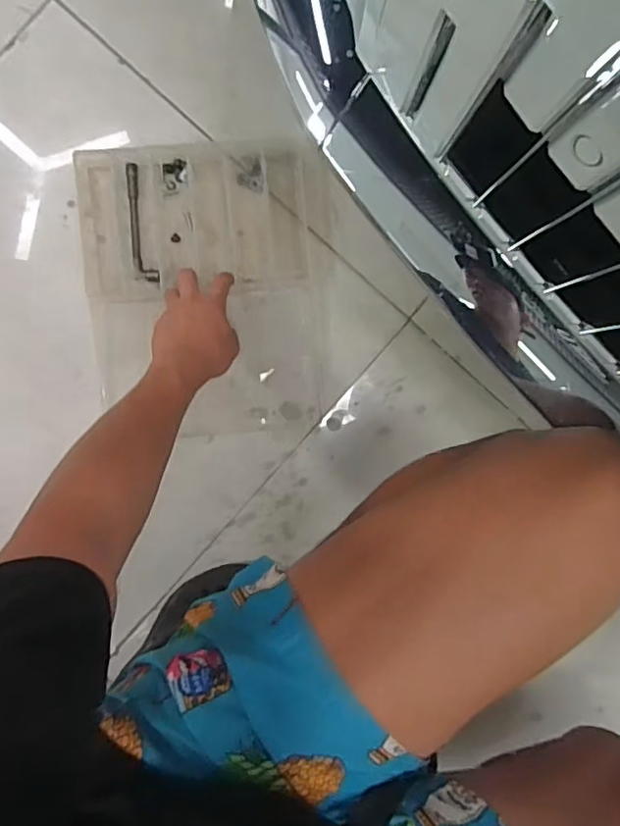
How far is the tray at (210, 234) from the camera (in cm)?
72.7
